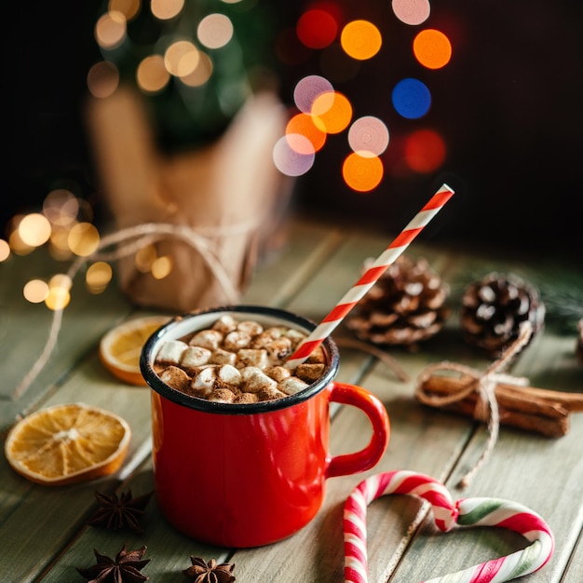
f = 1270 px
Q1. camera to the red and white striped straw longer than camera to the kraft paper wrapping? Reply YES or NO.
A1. NO.

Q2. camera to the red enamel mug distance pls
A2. 22.1 inches.

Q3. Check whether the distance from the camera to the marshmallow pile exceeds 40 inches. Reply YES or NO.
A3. NO.

